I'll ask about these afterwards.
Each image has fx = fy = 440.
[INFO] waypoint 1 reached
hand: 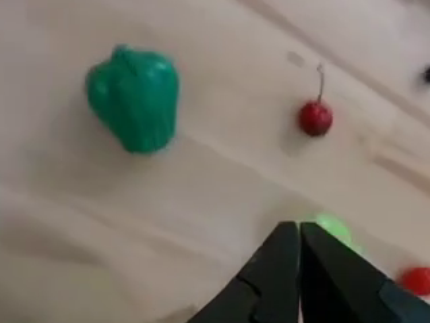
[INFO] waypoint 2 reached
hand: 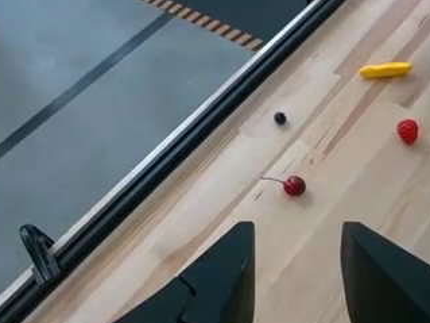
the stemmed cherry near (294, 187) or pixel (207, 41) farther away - pixel (207, 41)
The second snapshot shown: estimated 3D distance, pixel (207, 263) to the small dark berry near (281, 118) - 18.4 inches
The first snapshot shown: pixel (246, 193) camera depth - 11.3 inches
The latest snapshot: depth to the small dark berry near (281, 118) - 21.1 inches
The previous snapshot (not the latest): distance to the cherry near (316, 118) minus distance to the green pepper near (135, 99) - 2.1 inches
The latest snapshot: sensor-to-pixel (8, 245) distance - 62.9 inches
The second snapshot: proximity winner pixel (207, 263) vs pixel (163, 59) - pixel (207, 263)
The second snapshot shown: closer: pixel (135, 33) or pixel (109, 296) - pixel (109, 296)
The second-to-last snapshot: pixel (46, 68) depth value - 10.0 inches
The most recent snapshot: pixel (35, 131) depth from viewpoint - 74.9 inches
